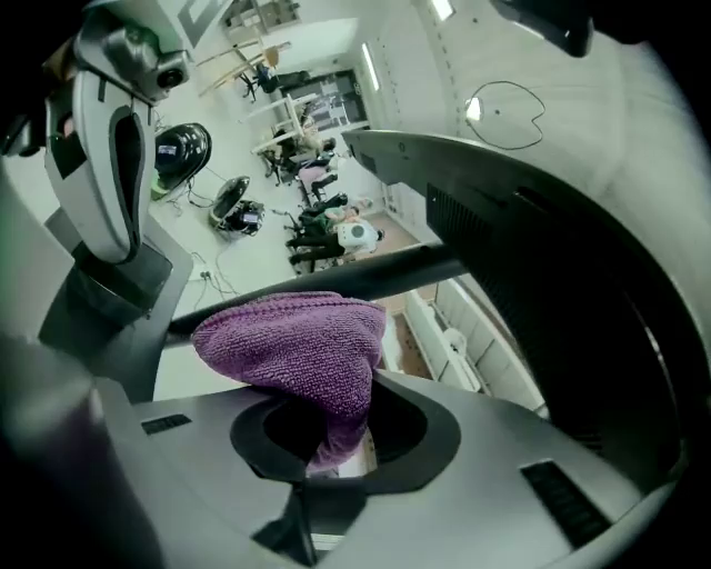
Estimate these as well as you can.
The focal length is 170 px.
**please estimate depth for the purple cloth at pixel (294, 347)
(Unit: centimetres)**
7.5 centimetres

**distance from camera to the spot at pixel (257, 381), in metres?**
0.069 metres

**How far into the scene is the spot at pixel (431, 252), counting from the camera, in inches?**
6.9 inches

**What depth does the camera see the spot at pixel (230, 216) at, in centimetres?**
102.2 centimetres

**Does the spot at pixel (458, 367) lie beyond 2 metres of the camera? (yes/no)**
no

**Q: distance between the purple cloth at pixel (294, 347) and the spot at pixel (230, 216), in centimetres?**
138.3 centimetres

